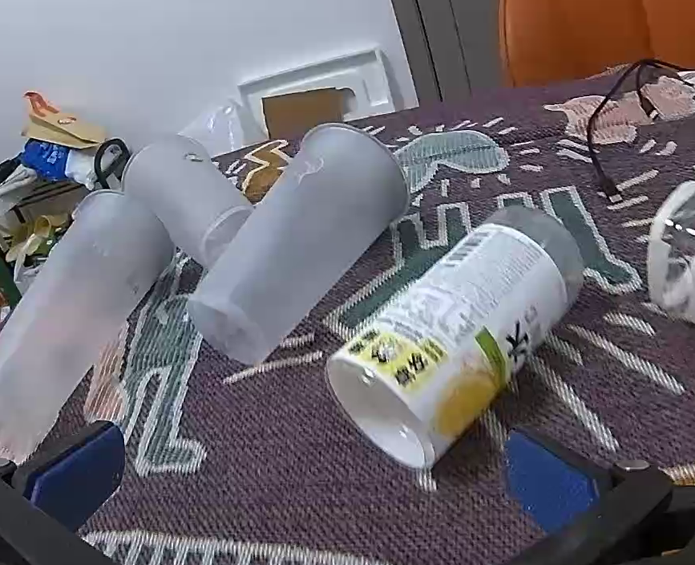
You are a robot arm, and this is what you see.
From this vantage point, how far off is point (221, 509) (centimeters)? Estimated at 25.9cm.
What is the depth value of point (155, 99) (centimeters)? Estimated at 183.9cm.
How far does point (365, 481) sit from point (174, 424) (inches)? Approximately 4.7in.
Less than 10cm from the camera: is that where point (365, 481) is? No.
